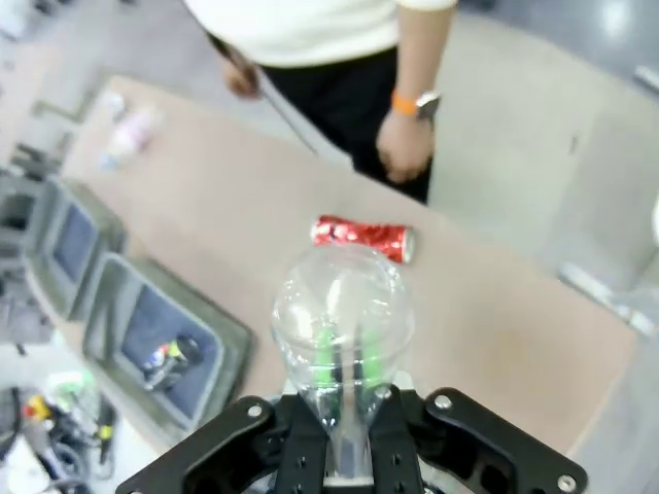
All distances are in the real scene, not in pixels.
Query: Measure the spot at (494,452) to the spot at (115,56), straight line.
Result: 316.2 centimeters
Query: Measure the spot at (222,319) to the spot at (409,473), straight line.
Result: 49.4 centimeters
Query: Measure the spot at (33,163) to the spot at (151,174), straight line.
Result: 150.9 centimeters
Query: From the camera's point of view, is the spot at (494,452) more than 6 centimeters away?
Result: Yes
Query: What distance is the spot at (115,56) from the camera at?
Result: 226.9 centimeters
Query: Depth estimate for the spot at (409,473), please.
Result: 7.6 centimeters
